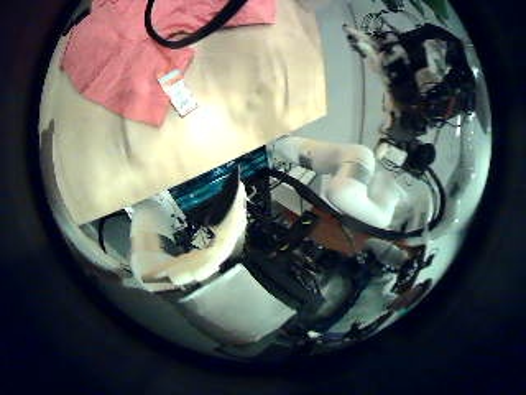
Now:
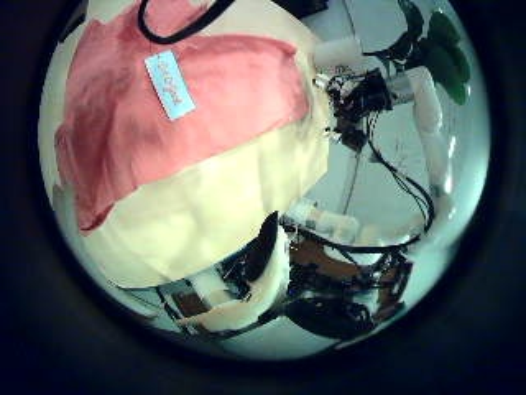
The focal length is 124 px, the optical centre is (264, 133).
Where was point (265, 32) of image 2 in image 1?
out of view
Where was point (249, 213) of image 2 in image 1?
[206, 112]
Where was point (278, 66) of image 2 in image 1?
out of view
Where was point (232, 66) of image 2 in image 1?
out of view
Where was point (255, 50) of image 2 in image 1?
out of view
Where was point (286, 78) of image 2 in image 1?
out of view
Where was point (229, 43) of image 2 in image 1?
out of view
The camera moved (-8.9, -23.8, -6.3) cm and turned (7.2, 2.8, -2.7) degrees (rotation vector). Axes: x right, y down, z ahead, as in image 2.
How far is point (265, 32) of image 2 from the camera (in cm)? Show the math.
Same point in image 1: out of view, so can't triangulate
Depth by eye ≈ 27.9 cm
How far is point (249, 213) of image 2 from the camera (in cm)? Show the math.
Same point in image 1: (206, 112)
Lens distortion: too large to triangulate
Depth by eye ≈ 30.4 cm
